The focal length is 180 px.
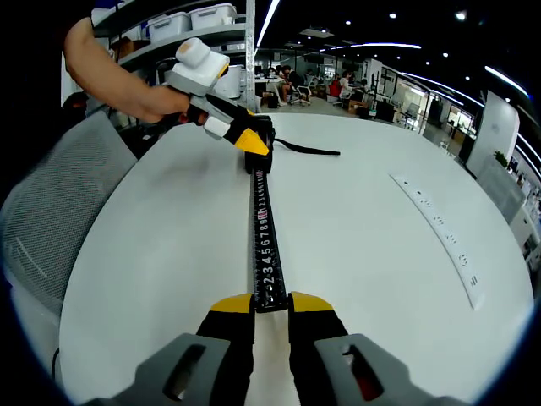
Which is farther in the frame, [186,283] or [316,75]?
[316,75]

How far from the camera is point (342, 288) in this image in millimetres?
151

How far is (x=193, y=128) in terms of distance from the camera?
0.498m

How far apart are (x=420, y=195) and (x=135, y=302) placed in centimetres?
46.3

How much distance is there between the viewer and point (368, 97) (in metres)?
3.715

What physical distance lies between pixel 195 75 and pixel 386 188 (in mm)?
340

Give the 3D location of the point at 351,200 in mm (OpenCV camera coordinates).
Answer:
(113, -13, 243)

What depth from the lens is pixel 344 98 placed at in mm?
4003

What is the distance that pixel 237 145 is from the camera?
0.236m

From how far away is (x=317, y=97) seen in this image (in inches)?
181.98

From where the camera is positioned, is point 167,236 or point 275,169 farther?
point 275,169

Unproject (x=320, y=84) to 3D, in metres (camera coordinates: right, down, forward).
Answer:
(1.439, -3.825, 4.363)

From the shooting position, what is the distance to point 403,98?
11.892 ft

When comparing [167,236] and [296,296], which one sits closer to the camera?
[296,296]

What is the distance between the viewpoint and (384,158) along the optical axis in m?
0.358

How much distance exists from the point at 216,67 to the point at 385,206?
0.308 metres

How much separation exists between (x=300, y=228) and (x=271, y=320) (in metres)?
0.108

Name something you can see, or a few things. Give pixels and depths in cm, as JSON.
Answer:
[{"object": "dark numbered blade", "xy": [264, 238], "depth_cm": 16.9}, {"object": "case", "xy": [259, 161], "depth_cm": 26.9}]
